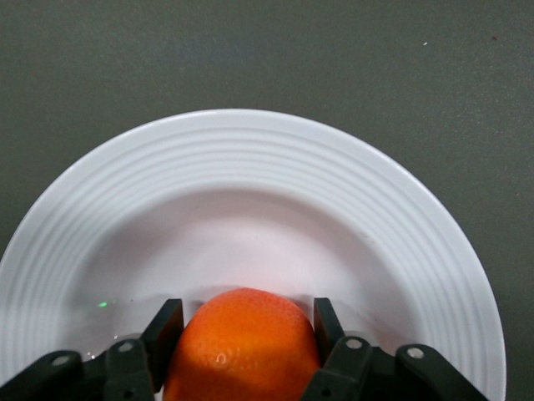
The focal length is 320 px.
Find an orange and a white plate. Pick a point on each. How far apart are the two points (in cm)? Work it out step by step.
Orange: at (244, 342), depth ~ 11.9 cm
White plate: at (250, 159), depth ~ 13.6 cm
Offset in the image plane ~ 7.0 cm
Depth offset = 13.6 - 11.9 = 1.7 cm
Straight-line distance = sqrt(offset in the image plane**2 + depth offset**2) = sqrt(7.0**2 + 1.7**2) = 7.2 cm
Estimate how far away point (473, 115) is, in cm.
15.5
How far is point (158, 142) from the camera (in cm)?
13.4
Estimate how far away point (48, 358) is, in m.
0.10
